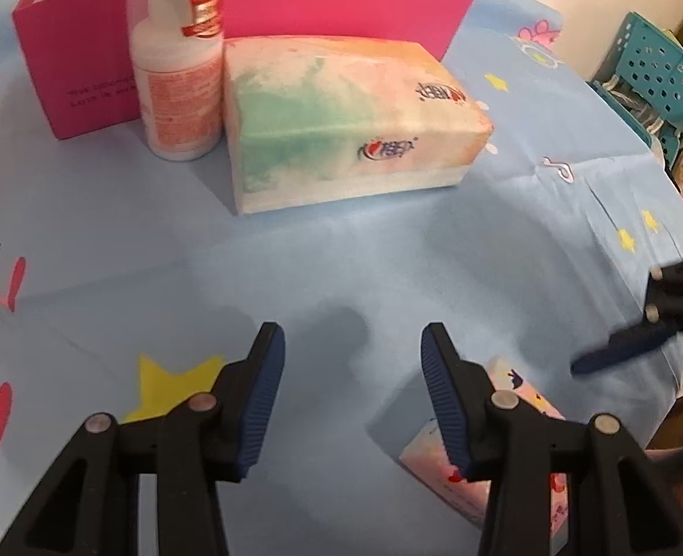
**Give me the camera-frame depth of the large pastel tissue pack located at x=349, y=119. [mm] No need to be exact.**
134 mm

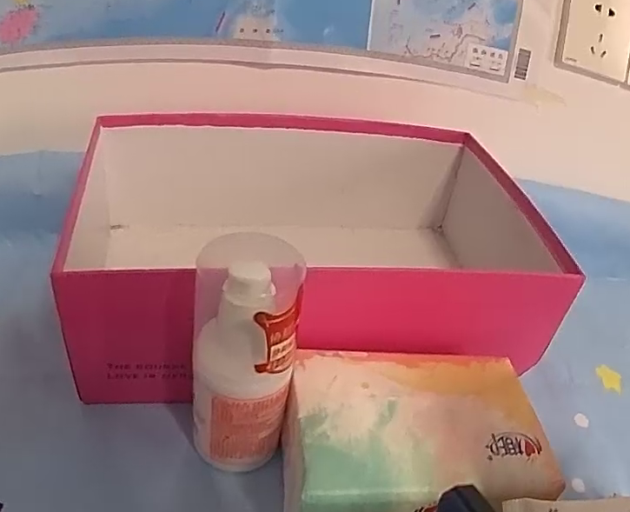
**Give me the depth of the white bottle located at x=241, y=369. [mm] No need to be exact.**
207 mm

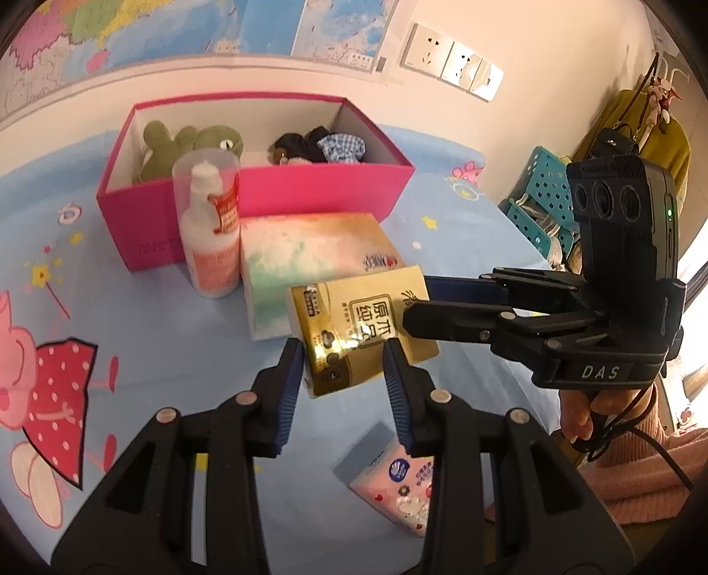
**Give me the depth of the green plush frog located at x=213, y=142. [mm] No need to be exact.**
241 mm

